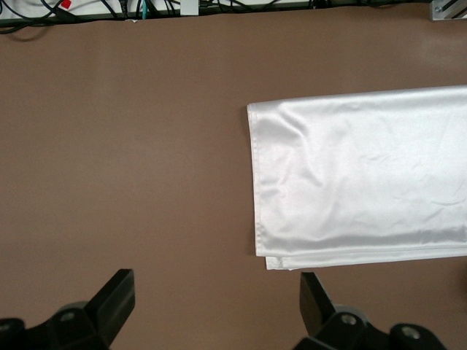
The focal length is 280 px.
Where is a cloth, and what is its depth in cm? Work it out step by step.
Location: (360, 173)
Opposite edges: (356, 94), (368, 263)
Apparent span = sqrt((368 - 356)**2 + (263 - 94)**2) = 169 px
Physical span ~ 35.1 cm
Distance = focal length * physical span / apparent span = 280 * 35.1 / 169 = 58.2 cm
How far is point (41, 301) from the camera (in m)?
0.60
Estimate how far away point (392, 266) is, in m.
0.59
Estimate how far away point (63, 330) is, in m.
0.10
